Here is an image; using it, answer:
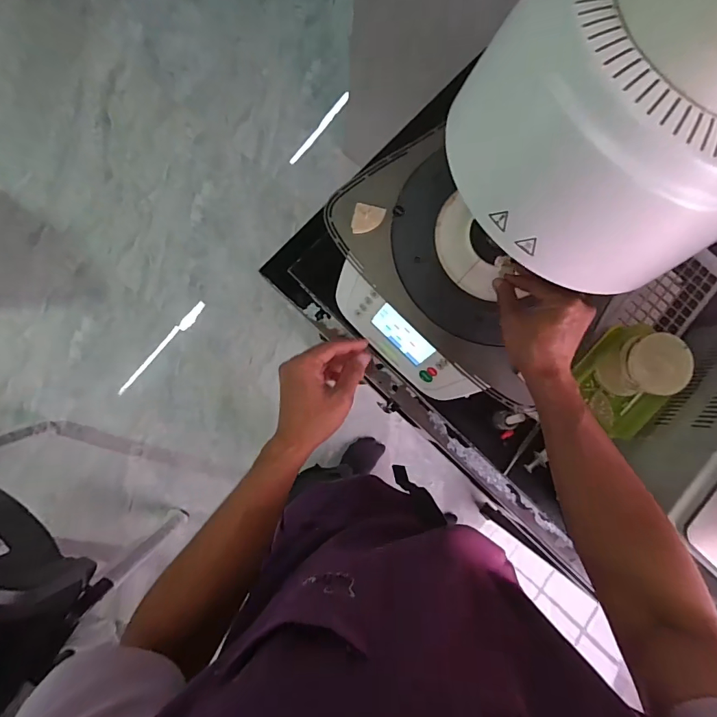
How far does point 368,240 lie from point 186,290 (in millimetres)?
1034

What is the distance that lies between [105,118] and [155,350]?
0.779 m

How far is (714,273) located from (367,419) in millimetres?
971

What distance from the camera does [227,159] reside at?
4.691 ft

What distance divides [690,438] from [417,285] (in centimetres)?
38.5

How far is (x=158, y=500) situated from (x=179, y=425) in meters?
0.239

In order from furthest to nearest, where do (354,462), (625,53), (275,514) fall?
(354,462) > (275,514) > (625,53)

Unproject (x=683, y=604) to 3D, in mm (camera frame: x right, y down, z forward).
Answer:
(257, 194, 335)

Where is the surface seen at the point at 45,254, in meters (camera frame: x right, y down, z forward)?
(-1.004, -0.333, 1.362)

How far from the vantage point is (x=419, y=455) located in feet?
4.624

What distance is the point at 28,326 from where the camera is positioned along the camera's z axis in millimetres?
1381

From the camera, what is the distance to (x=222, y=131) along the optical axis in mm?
1431

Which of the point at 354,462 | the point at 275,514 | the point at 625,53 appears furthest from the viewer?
the point at 354,462

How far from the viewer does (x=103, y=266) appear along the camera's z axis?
137.6 cm

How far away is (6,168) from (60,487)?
1.032 metres

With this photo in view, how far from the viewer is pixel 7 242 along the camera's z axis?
1.347 metres

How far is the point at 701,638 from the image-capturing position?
321 millimetres

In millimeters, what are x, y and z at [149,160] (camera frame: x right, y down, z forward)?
(-695, -657, 1409)

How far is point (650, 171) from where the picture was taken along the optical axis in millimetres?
288

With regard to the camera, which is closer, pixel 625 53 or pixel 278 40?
pixel 625 53

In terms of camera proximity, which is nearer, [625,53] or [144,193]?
[625,53]

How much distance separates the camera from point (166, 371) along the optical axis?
1.389 meters
